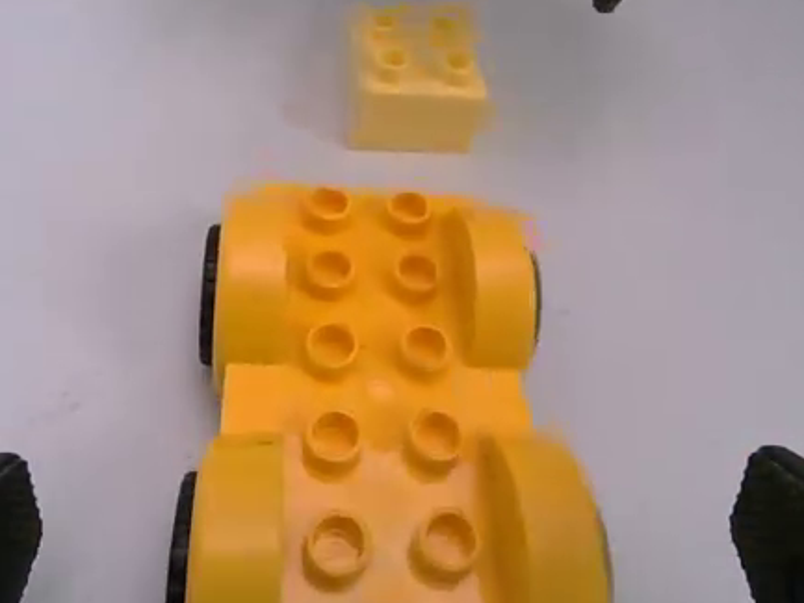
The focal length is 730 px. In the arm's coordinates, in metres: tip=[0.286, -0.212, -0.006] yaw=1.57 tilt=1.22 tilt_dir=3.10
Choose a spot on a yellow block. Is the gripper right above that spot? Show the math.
Yellow block: at (426, 531)
Going straight down, the gripper lands at: (380, 527)
Error right in the picture ≈ 0.006 m
Error up in the picture ≈ -0.001 m
Picture right, in the arm's axes = (cos(yaw), sin(yaw)) = (cos(1.57), sin(1.57)) = (0.001, 1.000)
Picture up, in the arm's axes = (-sin(yaw), cos(yaw)) = (-1.000, 0.001)
Move = error right · picture right + error up · picture up = 0.006 · (0.001, 1.000) + (-0.001) · (-1.000, 0.001) = (0.001, 0.006) m
Goal = tip + move = (0.286, -0.212) + (0.001, 0.006) = (0.287, -0.206) m
Distance to move = √(0.001² + 0.006²) = 0.006 m
Lined up (within 0.02 m)? 0.006 < 0.02, so yes
